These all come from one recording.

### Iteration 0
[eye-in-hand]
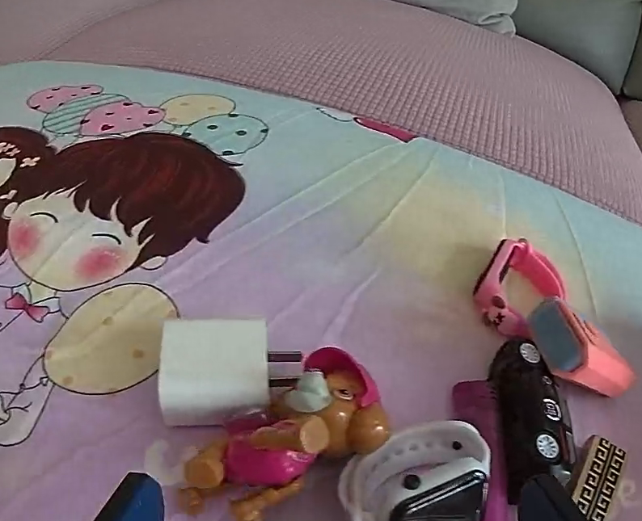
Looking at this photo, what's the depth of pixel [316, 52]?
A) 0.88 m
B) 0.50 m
B) 0.50 m

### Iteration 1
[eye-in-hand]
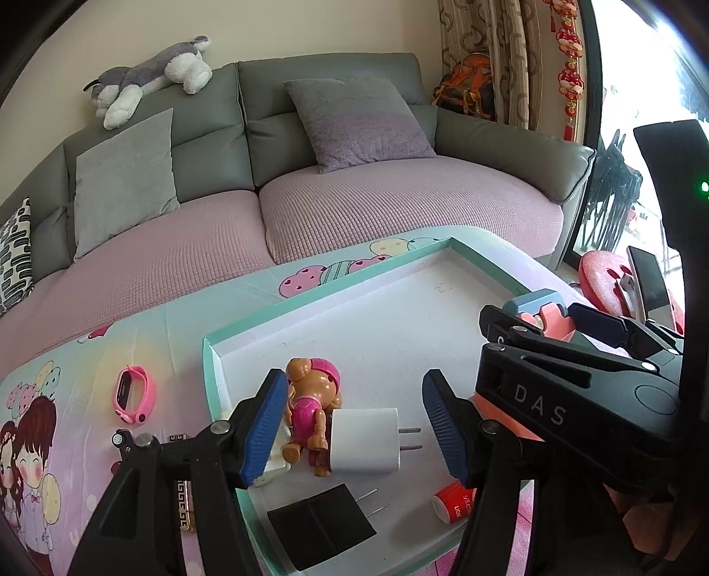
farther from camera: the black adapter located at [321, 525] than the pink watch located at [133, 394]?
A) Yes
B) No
B) No
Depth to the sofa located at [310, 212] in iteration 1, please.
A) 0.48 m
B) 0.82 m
A) 0.48 m
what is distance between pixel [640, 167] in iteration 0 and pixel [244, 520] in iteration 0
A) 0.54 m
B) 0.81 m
A) 0.54 m
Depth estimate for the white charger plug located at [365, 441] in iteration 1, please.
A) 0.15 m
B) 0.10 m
A) 0.15 m
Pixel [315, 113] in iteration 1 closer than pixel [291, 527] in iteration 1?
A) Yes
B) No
B) No
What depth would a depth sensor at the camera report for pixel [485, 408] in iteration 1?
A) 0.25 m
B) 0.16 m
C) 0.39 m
B) 0.16 m
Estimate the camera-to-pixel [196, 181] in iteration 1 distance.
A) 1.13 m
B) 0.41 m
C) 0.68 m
C) 0.68 m
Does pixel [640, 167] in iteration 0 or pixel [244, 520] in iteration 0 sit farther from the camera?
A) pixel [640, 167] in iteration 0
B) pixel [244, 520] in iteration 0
A) pixel [640, 167] in iteration 0
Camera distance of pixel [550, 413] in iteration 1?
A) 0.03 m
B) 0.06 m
B) 0.06 m
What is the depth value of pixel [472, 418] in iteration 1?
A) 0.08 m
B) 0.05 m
A) 0.08 m
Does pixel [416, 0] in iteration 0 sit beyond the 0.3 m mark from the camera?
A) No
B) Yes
B) Yes
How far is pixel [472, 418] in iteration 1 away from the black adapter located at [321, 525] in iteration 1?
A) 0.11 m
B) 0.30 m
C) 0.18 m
A) 0.11 m
